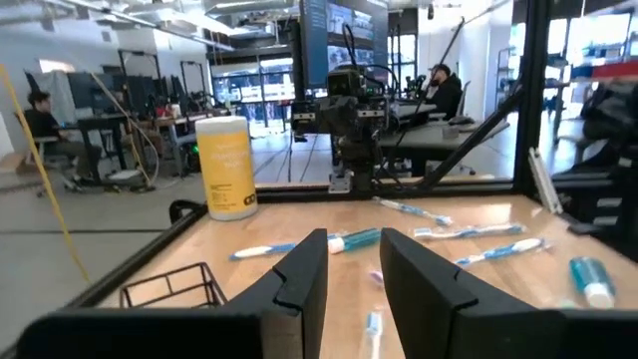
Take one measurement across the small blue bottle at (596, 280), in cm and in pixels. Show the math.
Real size ≈ 3.9 cm
Edges: (578, 289), (607, 275)
Size in the image = √((607 − 578)² + (289 − 275)²) = 32 px
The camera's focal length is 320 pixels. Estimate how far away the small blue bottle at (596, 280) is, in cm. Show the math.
Depth = focal length × real size ÷ size in the image = 320 × 3.9 ÷ 32 = 39.0 cm
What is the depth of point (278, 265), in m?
0.077
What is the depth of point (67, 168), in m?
4.485
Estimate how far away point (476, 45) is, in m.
4.814
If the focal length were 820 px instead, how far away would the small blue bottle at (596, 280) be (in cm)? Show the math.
Depth = focal length × real size ÷ size in the image = 820 × 3.9 ÷ 32 = 99.9 cm
